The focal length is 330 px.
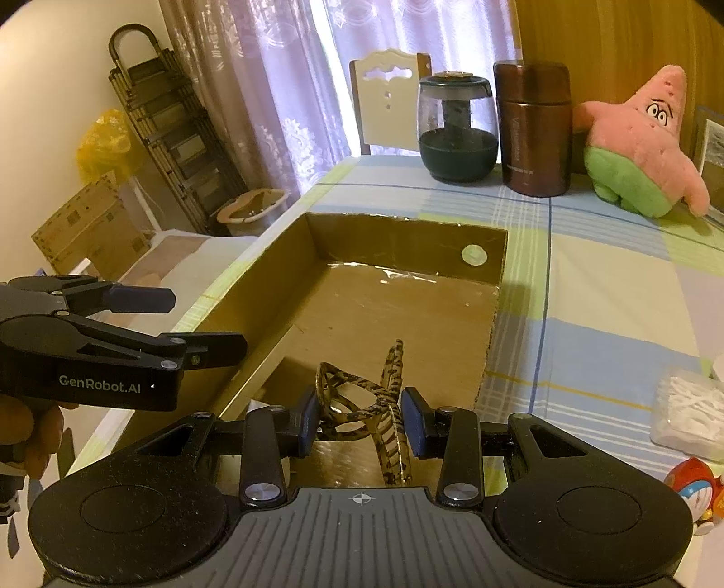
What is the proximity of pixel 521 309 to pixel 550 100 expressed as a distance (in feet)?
0.95

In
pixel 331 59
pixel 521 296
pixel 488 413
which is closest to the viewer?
pixel 488 413

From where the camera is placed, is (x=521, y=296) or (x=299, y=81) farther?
(x=299, y=81)

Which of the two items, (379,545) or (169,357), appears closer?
(379,545)

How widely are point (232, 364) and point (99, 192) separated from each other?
1347mm

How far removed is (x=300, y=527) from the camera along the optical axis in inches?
1.90

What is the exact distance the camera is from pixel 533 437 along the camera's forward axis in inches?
2.88

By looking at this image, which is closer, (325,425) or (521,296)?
(325,425)

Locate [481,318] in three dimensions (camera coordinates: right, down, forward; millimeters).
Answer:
(107, 5, 287)

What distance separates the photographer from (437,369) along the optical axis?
10.28 inches

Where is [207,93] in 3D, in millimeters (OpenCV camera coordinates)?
(-921, -1318, 1567)

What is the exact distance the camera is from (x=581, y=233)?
1.122ft

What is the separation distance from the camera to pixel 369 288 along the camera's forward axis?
341 mm

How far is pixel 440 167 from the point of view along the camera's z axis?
0.46m

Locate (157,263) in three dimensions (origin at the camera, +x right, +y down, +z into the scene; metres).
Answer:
(-0.770, -0.190, 1.111)

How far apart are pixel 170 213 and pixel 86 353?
6.340ft

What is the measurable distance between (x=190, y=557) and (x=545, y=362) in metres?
0.27

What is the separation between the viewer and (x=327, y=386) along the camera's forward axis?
0.454 ft

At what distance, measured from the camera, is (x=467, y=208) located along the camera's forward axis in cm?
42.2

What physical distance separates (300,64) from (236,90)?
0.46 metres

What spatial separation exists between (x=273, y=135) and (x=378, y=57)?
2.779 feet

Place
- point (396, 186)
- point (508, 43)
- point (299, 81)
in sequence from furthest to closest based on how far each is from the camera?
point (299, 81) → point (508, 43) → point (396, 186)

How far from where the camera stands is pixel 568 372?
232mm
